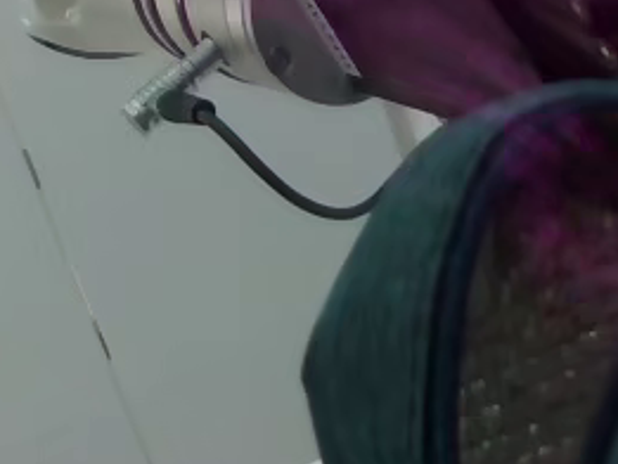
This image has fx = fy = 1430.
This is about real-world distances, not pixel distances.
Euclidean the spot at pixel (228,330)–the spot at pixel (237,209) - 0.4 feet.
the spot at pixel (10,218) camera range - 4.1 feet.
the spot at pixel (237,209) depth value - 4.1 feet.
